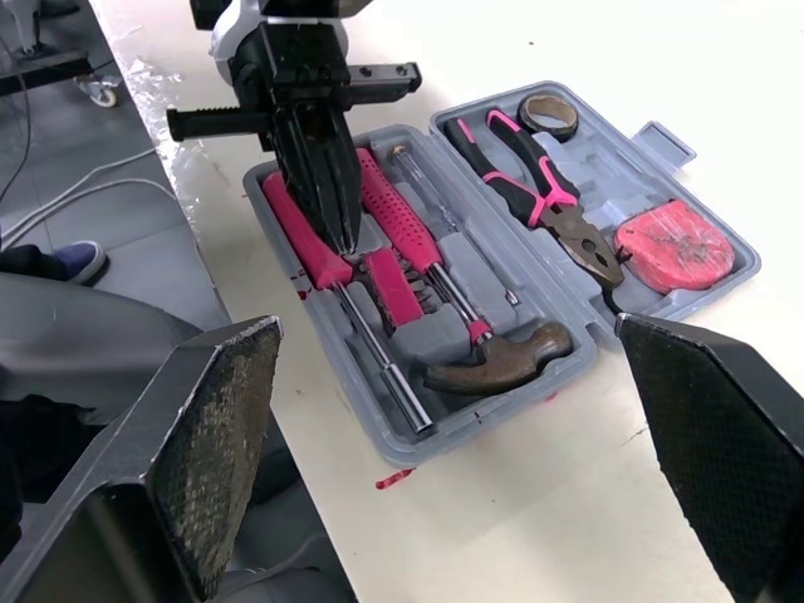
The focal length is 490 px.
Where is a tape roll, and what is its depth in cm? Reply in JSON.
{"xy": [543, 113], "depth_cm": 35.0}
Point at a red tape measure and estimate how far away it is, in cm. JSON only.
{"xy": [671, 248], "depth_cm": 27.6}
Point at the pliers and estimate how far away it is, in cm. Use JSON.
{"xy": [540, 190], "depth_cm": 30.5}
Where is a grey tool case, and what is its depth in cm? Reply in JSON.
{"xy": [435, 337], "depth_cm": 24.2}
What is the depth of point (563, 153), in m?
0.323
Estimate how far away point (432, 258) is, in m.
0.263
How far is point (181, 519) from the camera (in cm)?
6.0
